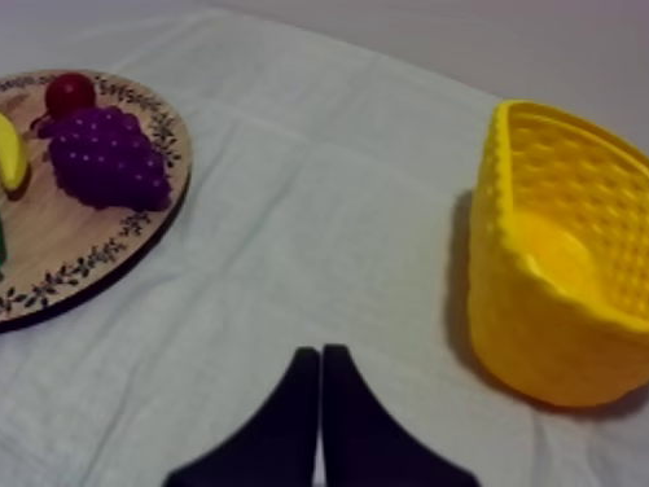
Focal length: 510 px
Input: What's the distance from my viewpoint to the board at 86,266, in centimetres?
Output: 28.5
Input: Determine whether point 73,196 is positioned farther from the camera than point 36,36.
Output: no
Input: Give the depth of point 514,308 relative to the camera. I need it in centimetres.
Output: 24.4
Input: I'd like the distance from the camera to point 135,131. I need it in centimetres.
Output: 32.2
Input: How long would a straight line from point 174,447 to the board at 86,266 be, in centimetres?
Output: 12.4
